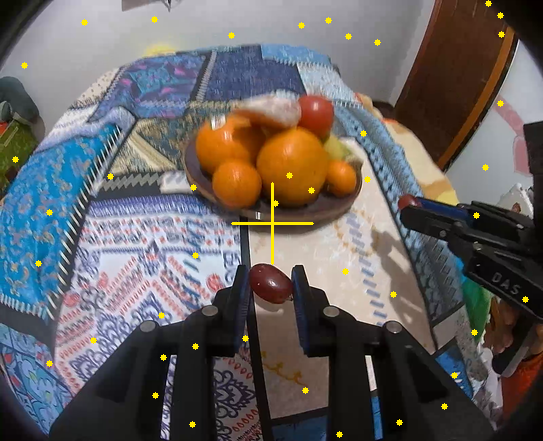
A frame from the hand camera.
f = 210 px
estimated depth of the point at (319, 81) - 14.9 inches
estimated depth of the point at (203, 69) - 13.8 inches
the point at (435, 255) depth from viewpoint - 7.4 inches
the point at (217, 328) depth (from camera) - 2.9 inches
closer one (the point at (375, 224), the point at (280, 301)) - the point at (280, 301)
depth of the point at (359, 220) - 7.7 inches
